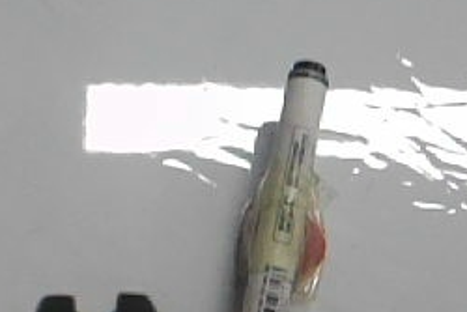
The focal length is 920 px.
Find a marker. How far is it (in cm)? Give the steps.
Pixel: (273, 240)
Endpoints: (245, 243), (300, 254)
Apparent span = sqrt((300 - 245)^2 + (254 - 243)^2) = 56 px
Real span ≈ 1.9 cm
Distance from the camera = focal length * real span / apparent span = 920 * 1.9 / 56 = 31.2 cm
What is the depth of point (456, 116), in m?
0.38
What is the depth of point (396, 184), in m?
0.36
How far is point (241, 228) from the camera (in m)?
0.34
